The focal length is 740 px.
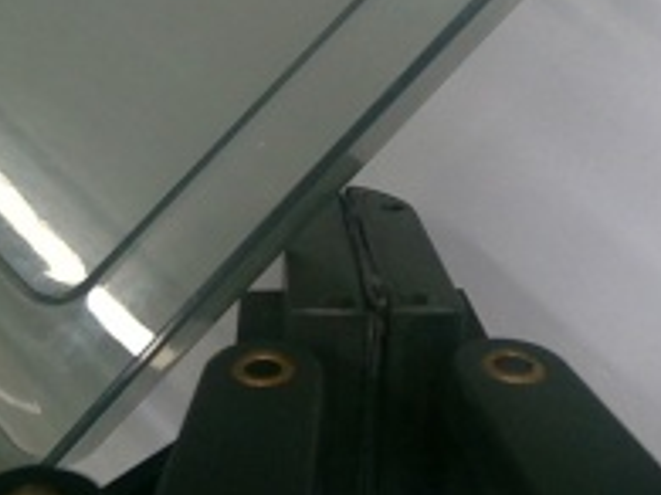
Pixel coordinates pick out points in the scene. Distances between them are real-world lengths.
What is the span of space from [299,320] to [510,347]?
2.1 centimetres

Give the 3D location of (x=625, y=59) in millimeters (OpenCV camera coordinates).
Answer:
(48, -31, 123)

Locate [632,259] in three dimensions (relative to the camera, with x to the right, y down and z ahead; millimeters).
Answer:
(45, 2, 115)

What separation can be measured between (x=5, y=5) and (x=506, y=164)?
0.291 ft

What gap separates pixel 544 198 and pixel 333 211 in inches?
1.48

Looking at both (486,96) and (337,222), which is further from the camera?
(486,96)

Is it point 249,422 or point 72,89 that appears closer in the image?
point 249,422

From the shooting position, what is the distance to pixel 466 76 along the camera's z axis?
0.12 metres

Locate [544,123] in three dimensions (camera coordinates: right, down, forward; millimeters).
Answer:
(34, -20, 120)

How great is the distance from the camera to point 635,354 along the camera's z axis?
0.11 m

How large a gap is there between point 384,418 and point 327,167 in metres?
0.03

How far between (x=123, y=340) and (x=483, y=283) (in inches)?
2.12

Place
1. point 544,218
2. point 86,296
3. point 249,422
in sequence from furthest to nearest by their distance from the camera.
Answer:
point 544,218
point 86,296
point 249,422

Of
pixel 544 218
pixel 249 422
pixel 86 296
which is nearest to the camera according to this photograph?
pixel 249 422

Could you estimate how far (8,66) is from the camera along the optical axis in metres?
0.11

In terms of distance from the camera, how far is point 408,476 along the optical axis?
82 mm

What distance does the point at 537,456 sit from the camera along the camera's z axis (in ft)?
0.20

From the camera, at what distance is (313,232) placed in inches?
3.63

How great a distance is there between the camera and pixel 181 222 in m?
0.10

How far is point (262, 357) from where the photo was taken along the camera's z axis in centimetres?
7.3

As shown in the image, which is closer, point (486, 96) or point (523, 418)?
point (523, 418)

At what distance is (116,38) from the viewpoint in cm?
12.1
